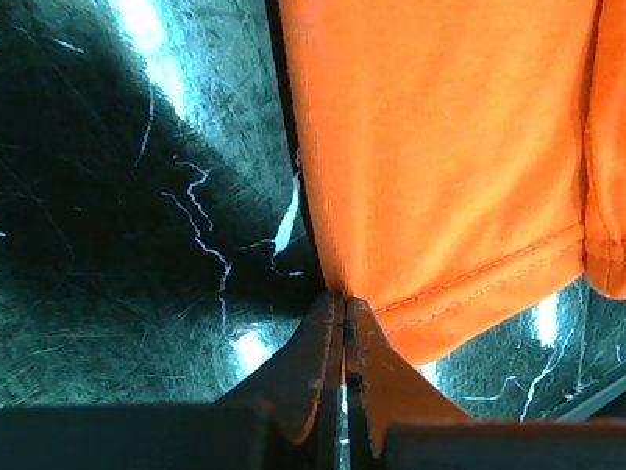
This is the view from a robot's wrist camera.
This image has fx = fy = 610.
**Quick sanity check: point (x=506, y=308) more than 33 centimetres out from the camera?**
No

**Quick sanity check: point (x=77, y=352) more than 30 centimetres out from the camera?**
No

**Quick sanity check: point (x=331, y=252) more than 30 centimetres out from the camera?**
No

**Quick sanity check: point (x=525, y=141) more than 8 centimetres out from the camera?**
Yes

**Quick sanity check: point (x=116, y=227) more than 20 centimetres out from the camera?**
No

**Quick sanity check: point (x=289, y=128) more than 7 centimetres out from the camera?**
Yes

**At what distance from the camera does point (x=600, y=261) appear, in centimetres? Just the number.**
18.4

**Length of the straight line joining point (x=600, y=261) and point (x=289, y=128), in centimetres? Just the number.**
11.5

